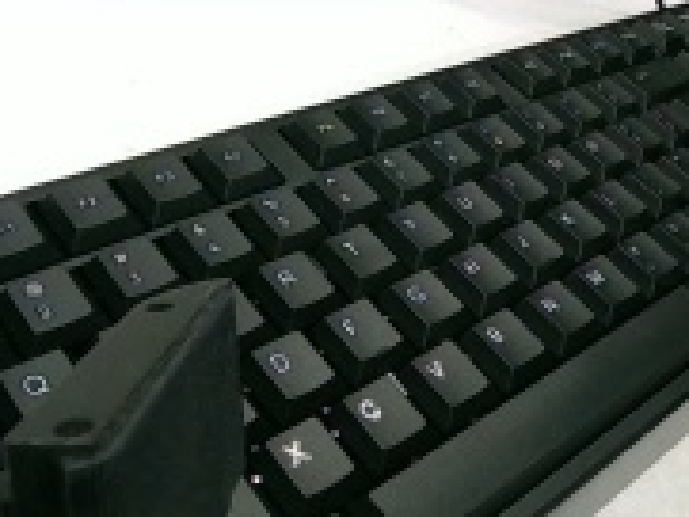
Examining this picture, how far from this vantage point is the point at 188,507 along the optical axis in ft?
0.287

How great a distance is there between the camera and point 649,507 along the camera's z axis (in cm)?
18.6

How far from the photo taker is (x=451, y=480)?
16.2 centimetres

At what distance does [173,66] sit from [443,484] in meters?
0.173

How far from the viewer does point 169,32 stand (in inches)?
11.41

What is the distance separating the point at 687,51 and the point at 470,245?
6.18 inches

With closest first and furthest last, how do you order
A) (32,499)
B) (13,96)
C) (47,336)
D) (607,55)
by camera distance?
(32,499), (47,336), (13,96), (607,55)

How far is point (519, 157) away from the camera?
0.242 m

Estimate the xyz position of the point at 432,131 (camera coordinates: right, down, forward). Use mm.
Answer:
(27, -38, 245)

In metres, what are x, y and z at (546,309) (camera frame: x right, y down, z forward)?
(0.049, 0.013, 0.197)

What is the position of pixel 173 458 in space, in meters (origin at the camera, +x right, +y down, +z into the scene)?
(-0.016, 0.020, 0.083)

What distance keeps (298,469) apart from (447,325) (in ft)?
0.171

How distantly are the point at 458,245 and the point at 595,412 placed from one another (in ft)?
0.183

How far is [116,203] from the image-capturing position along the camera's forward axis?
7.69 inches

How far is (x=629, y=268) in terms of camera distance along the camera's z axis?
21.4 cm

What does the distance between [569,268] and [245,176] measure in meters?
0.087

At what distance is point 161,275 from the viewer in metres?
0.183

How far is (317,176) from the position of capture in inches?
8.66

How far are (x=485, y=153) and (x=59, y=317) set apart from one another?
12.5cm

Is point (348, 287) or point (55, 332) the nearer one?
point (55, 332)

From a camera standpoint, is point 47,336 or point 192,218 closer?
point 47,336

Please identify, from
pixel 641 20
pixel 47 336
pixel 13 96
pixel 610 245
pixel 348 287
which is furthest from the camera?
pixel 641 20

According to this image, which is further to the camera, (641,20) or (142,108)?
(641,20)
